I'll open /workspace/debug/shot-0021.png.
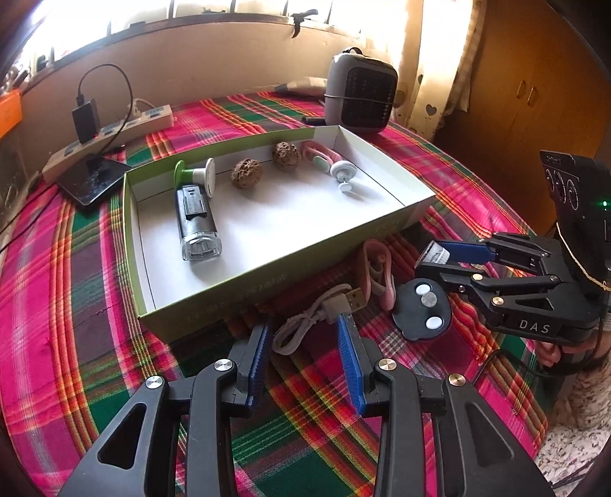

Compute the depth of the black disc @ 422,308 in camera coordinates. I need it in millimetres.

About 134 mm.

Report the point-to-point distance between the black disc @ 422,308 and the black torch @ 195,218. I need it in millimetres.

About 159 mm.

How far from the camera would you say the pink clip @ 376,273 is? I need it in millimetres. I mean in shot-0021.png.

About 155 mm.

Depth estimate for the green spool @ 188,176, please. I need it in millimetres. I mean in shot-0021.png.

About 167 mm.

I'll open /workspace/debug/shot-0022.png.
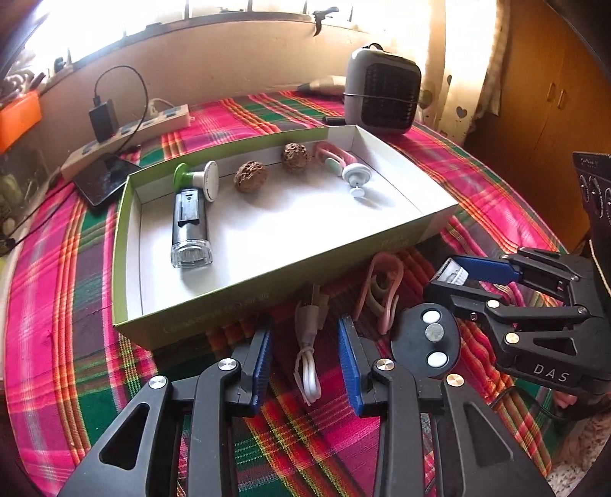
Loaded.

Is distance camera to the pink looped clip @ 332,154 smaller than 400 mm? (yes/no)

Yes.

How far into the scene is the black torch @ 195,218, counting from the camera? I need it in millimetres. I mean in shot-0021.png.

About 143 mm.

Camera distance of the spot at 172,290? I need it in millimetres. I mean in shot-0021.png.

About 132 mm.

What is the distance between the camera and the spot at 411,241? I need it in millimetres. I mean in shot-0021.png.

About 195 mm.

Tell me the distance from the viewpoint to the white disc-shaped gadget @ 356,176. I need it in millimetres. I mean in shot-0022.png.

About 196 mm.

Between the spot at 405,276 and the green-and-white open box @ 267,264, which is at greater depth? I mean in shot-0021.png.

The spot at 405,276.

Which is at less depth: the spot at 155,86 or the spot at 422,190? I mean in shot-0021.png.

The spot at 422,190.

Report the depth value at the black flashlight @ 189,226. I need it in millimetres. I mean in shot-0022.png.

About 138 mm.

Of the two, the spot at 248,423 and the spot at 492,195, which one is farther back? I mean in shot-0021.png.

The spot at 492,195.

